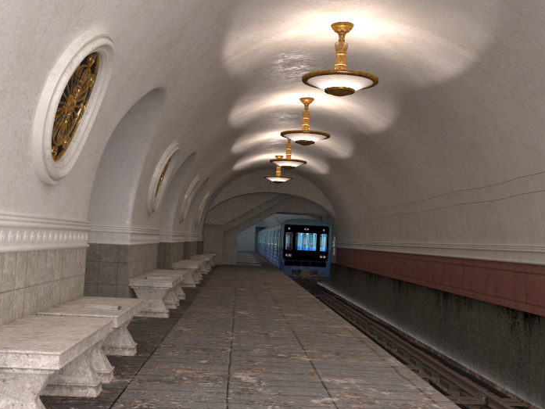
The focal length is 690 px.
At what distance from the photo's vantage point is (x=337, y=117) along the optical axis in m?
15.3

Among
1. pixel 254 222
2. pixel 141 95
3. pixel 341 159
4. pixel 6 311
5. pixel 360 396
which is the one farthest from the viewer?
pixel 254 222

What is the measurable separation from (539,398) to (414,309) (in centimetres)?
682

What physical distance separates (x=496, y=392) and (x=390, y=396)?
19.4 feet

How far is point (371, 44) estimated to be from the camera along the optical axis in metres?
9.84

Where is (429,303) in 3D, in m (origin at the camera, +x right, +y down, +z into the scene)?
(3.41, 2.15, 15.15)

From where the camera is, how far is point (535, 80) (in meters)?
8.03

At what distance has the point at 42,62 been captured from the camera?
4413mm

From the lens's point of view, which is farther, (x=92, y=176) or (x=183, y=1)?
(x=92, y=176)

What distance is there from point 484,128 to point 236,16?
14.5 feet

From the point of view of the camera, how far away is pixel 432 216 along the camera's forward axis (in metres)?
14.5

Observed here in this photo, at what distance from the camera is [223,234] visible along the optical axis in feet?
97.4

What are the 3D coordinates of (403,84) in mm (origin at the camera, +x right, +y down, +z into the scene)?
(2119, -1931, 11145)

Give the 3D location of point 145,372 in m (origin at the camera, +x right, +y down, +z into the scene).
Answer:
(-1.04, 1.37, 5.72)

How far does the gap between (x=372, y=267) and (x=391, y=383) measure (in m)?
15.6

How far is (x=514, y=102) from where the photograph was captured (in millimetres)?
8832

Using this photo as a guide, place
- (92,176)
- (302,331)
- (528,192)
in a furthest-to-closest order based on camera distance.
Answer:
(528,192) → (302,331) → (92,176)

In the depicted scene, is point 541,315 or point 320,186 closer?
point 541,315

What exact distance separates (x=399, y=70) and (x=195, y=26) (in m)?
4.43

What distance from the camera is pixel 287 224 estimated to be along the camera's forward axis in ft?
96.5

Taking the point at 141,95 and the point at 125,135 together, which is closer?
the point at 141,95

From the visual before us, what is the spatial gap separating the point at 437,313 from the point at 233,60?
25.2 feet

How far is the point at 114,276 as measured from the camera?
9460 mm
